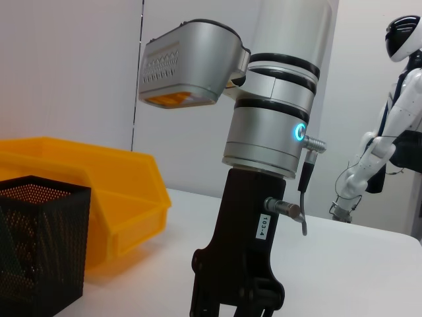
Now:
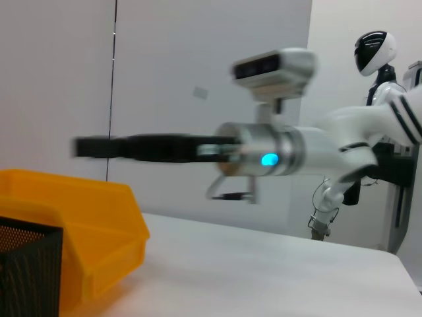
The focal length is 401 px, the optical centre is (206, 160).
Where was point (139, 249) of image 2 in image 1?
[161, 216]
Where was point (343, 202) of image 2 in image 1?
[367, 190]
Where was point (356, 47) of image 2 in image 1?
[387, 32]
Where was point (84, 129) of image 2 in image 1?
[111, 104]
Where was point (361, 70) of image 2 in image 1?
[391, 55]
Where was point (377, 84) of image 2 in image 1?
[407, 70]
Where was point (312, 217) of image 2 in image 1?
[334, 204]
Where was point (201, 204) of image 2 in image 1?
[222, 181]
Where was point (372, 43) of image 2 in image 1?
[404, 28]
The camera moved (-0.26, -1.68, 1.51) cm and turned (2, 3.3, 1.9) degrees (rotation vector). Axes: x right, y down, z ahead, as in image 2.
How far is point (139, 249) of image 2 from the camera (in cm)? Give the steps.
Same point in image 1: (161, 216)
Lens distortion: small
With the camera's turn undone = (161, 216) rotated by (-2, -3.3, -1.9) degrees = (139, 233)
Disparity in y = 233 − 249 = -16 px
Pixels from centre = 233 − 160 = 73 px
Depth = (focal length × move down − pixels from centre × move ahead) / disparity = (401 × (-1.68) − 73 × 1.51) / (-16) = (-673.68 − 110.23) / (-16) = -783.91 / (-16) = 49.0 cm
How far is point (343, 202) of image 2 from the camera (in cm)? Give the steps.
Same point in image 1: (367, 190)
Lens distortion: small
With the camera's turn undone = (367, 190) rotated by (-2, -3.3, -1.9) degrees = (342, 198)
Disparity in y = 198 − 202 = -4 px, too small to triangulate
Depth ≈ 203.1 cm
